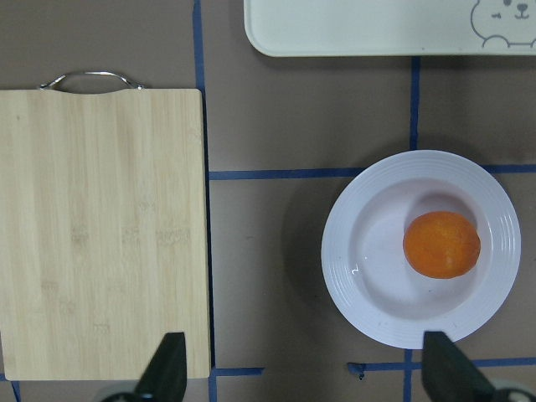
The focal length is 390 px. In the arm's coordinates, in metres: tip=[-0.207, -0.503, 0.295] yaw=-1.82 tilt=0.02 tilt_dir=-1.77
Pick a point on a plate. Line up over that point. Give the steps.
Plate: at (394, 303)
Spot straight below the gripper: (276, 225)
Error right in the picture ≈ 0.136 m
Error up in the picture ≈ -0.092 m
Picture right, in the arm's axes = (cos(yaw), sin(yaw)) = (cos(-1.82), sin(-1.82)) = (-0.247, -0.969)
Picture up, in the arm's axes = (-sin(yaw), cos(yaw)) = (0.969, -0.247)
Move = error right * picture right + error up * picture up = 0.136 * (-0.247, -0.969) + (-0.092) * (0.969, -0.247) = (-0.123, -0.109) m
Target = tip + move = (-0.207, -0.503) + (-0.123, -0.109) = (-0.330, -0.612) m
Length of the move = sqrt((-0.123)^2 + (-0.109)^2) = 0.164 m
Lined up before moving (within 0.02 m)? 0.164 >= 0.02, so no
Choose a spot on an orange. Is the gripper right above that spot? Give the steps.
Orange: at (441, 240)
Spot straight below the gripper: (276, 225)
Error right in the picture ≈ 0.164 m
Error up in the picture ≈ -0.007 m
Picture right, in the arm's axes = (cos(yaw), sin(yaw)) = (cos(-1.82), sin(-1.82)) = (-0.247, -0.969)
Picture up, in the arm's axes = (-sin(yaw), cos(yaw)) = (0.969, -0.247)
Move = error right * picture right + error up * picture up = 0.164 * (-0.247, -0.969) + (-0.007) * (0.969, -0.247) = (-0.047, -0.157) m
Target = tip + move = (-0.207, -0.503) + (-0.047, -0.157) = (-0.254, -0.660) m
Length of the move = sqrt((-0.047)^2 + (-0.157)^2) = 0.164 m
Lined up (within 0.02 m)? 0.164 >= 0.02, so no
